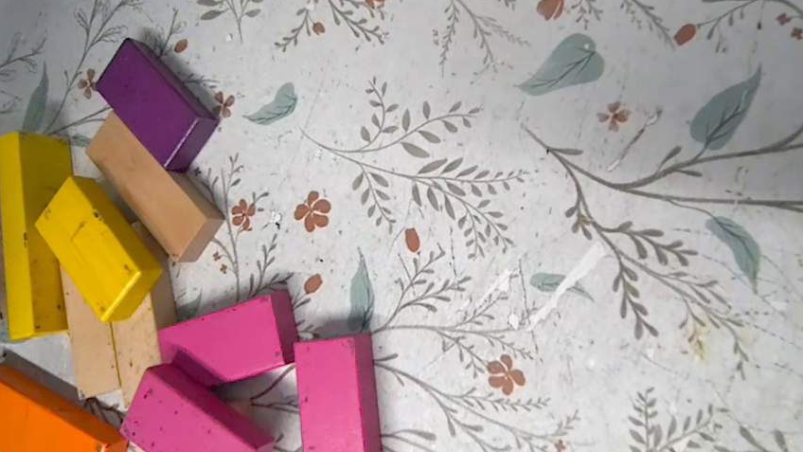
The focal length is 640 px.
range the purple block at (x=171, y=123) to the plain tan block at (x=177, y=210) (m) ... 0.037
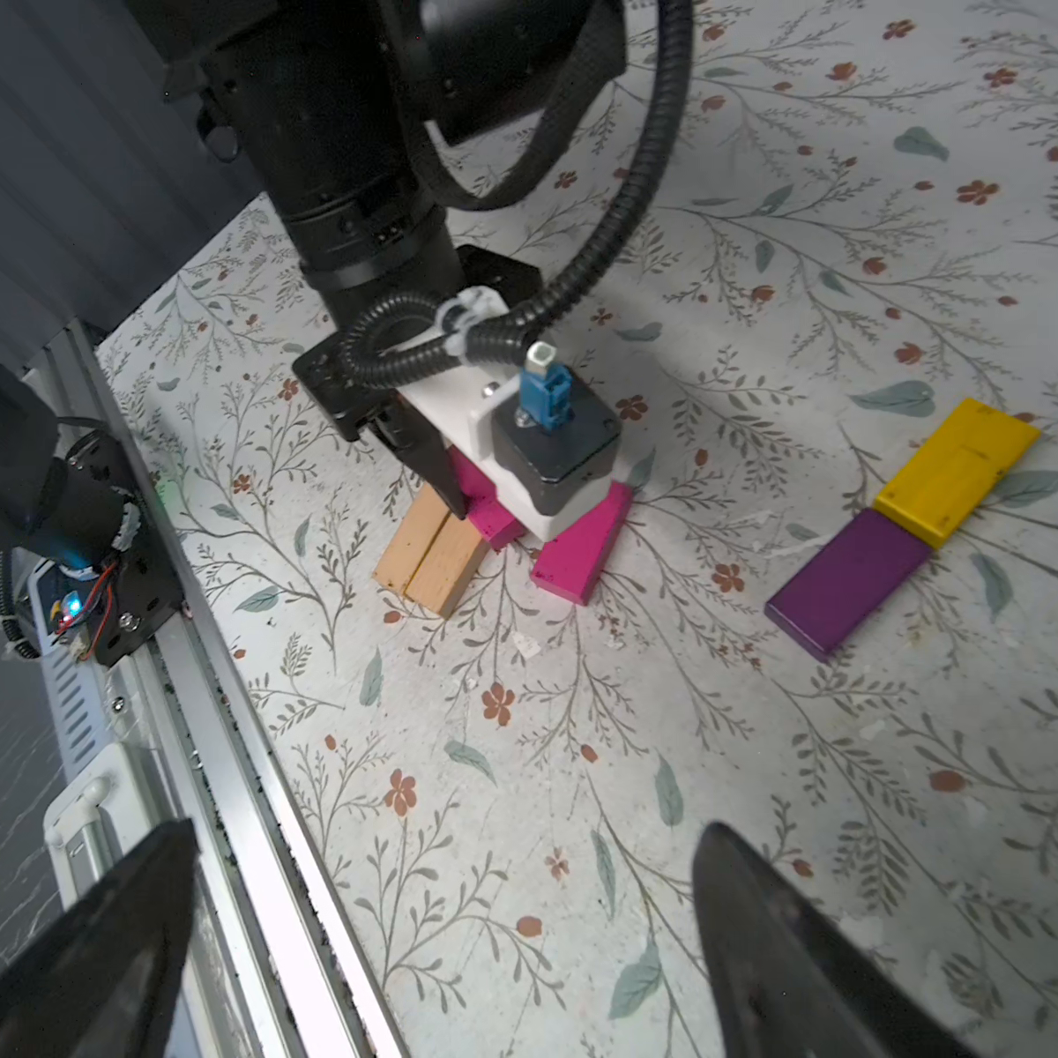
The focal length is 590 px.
range the purple block at (x=870, y=556) to the yellow block at (x=981, y=438) (m) ... 0.067
